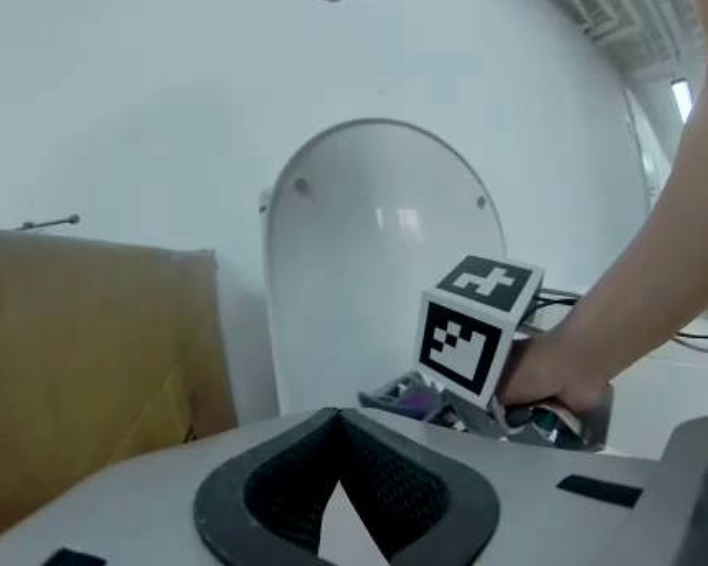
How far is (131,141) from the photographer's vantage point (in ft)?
1.09

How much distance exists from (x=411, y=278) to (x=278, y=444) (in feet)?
0.97

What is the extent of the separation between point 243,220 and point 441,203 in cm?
34.9

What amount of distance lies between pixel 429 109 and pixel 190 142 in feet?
2.05

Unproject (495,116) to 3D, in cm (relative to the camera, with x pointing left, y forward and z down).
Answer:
(-51.8, 74.3, -59.6)

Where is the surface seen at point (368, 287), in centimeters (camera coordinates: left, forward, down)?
(-1.9, 31.5, 0.6)

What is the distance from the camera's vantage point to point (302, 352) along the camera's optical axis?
0.27 m

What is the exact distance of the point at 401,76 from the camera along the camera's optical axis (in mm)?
587

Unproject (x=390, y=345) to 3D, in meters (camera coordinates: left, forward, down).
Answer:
(-0.049, 0.327, 0.084)

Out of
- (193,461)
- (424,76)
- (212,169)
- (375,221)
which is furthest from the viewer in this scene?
(424,76)

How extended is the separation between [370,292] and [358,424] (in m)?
0.23

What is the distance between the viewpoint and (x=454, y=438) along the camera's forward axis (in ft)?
0.26

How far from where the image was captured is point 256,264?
1.470 ft

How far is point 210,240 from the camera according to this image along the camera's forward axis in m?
0.41

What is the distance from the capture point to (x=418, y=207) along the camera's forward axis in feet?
1.14

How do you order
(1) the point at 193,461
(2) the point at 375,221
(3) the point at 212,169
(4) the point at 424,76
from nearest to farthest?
1. (1) the point at 193,461
2. (2) the point at 375,221
3. (3) the point at 212,169
4. (4) the point at 424,76

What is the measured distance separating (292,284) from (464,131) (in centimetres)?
74.7

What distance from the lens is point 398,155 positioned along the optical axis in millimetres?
326

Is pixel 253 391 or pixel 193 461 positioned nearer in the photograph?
pixel 193 461

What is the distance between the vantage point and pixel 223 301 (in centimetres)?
42.6

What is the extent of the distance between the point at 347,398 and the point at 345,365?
0.143ft

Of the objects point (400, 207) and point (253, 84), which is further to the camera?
point (253, 84)

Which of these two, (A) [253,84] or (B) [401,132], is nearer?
(B) [401,132]
